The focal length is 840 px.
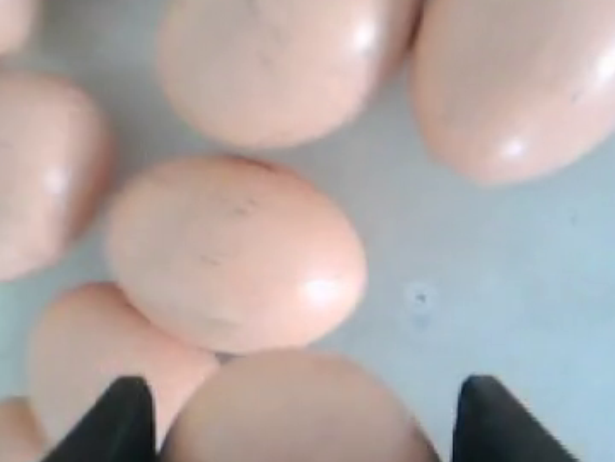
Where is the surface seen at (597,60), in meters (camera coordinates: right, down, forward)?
(0.048, -0.028, 0.140)

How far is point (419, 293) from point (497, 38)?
0.08 meters

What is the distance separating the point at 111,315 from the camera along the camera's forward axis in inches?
7.39

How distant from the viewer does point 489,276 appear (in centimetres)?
20.3

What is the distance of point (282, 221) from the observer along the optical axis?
168mm

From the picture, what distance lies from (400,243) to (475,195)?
2.2 cm

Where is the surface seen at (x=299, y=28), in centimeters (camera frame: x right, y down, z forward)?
(-0.1, -3.6, 15.1)

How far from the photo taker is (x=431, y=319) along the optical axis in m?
0.21

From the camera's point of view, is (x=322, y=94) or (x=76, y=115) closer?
(x=322, y=94)

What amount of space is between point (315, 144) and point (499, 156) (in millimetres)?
61

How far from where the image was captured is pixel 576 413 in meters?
0.21

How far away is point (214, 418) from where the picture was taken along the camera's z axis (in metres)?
0.10

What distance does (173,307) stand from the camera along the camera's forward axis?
176 millimetres

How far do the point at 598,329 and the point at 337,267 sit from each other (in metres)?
0.07

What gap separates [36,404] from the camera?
19.7 centimetres

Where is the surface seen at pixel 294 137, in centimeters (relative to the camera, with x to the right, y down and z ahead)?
(-0.3, -1.9, 16.9)

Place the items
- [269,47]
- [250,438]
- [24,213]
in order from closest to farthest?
[250,438]
[269,47]
[24,213]

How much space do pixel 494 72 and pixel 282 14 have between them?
0.04 meters

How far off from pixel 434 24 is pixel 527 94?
2.2 centimetres

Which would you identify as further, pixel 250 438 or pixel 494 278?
pixel 494 278

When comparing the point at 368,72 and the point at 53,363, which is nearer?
the point at 368,72

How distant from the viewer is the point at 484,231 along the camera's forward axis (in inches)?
7.89

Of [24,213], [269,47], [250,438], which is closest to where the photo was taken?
[250,438]
